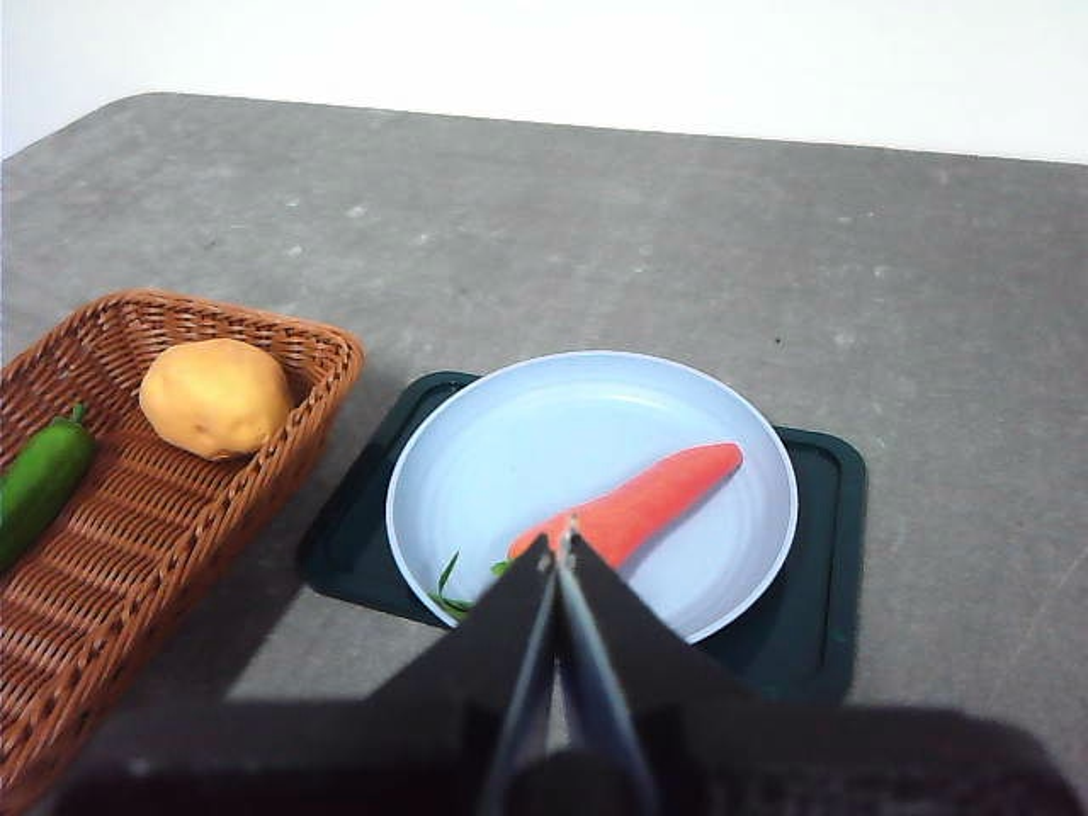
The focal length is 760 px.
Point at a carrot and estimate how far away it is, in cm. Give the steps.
Position in the image: (638, 502)
Endpoints: (616, 488), (645, 543)
Size in pixels = √((645 - 616)² + (543 - 488)²) = 62 px
Physical size ≈ 2.9 cm
Depth = focal length · physical size / size in pixels = 760 · 2.9 / 62 = 35.5 cm
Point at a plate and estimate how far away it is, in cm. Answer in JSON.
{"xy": [512, 442], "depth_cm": 41.9}
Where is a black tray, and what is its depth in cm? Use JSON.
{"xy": [823, 561], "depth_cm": 36.1}
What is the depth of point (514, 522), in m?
0.383
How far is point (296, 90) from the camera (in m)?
0.832
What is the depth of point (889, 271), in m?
0.534
